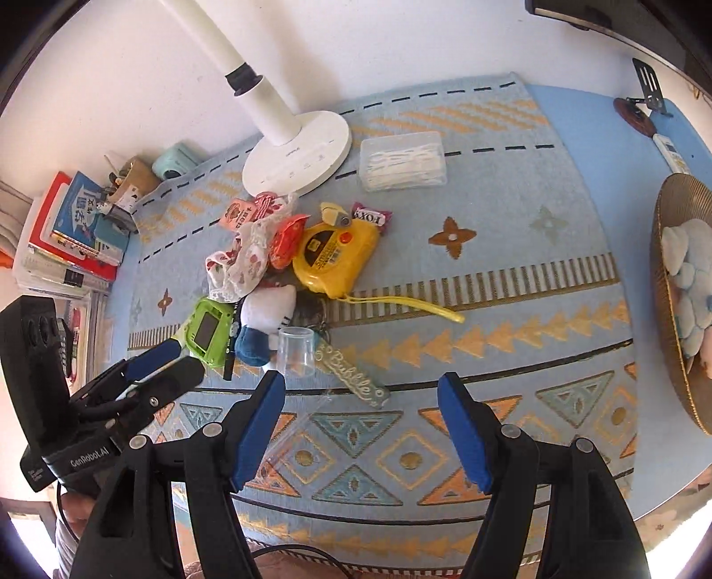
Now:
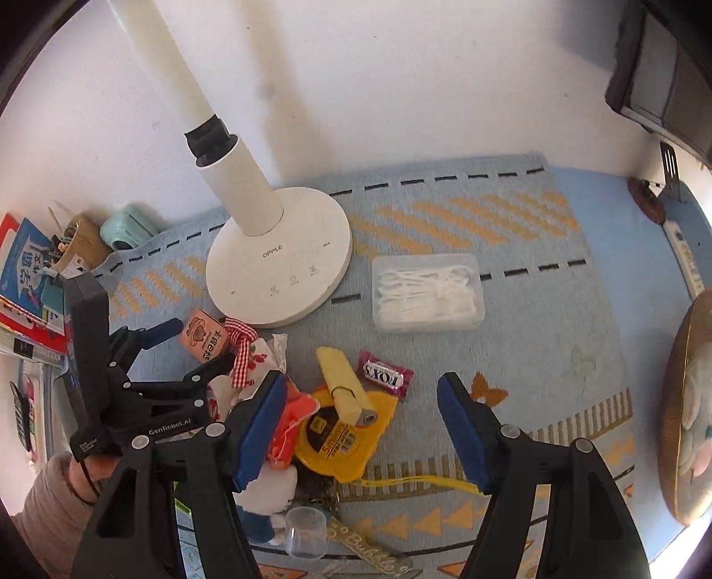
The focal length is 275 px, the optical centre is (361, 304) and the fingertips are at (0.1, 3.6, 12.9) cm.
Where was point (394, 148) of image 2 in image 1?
[384, 77]
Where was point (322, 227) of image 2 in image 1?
[328, 131]
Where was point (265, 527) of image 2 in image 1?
[262, 346]
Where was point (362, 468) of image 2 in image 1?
[349, 285]
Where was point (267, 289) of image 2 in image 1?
[287, 174]
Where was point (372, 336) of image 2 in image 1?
[363, 194]
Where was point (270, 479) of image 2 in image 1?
[270, 292]
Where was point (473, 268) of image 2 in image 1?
[439, 143]
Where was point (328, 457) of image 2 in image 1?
[319, 269]
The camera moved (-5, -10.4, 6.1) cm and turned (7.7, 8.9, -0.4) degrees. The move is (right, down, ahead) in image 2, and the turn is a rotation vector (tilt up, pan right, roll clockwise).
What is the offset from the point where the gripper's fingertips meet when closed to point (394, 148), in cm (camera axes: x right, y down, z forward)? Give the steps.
Same point in image 1: (384, 77)
Lens distortion: too large to triangulate
Estimated depth: about 26.3 cm
Right of the camera: about 3.5 cm
Down from the camera: about -17.0 cm
Offset = (right, down, depth) - fingertips = (3.5, -17.0, 26.3) - (0.1, 3.6, 12.9) = (3.4, -20.6, 13.4) cm
Would the fingertips close on that exact spot? no
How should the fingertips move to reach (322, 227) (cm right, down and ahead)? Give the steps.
Same point in image 1: (328, 131)
Lens distortion: too large to triangulate
Estimated depth: about 25.1 cm
Right of the camera: about -3.7 cm
Down from the camera: about -7.3 cm
Offset = (right, down, depth) - fingertips = (-3.7, -7.3, 25.1) - (0.1, 3.6, 12.9) = (-3.8, -10.9, 12.2) cm
Would the fingertips close on that exact spot? no
